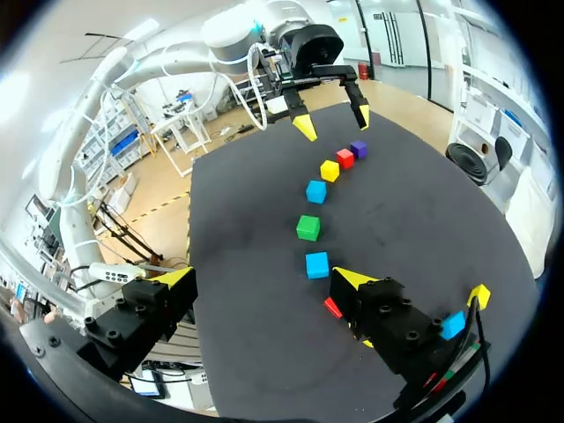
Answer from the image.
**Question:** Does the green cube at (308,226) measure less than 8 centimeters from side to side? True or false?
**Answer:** True

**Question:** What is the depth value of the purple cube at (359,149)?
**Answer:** Roughly 38.5 centimeters

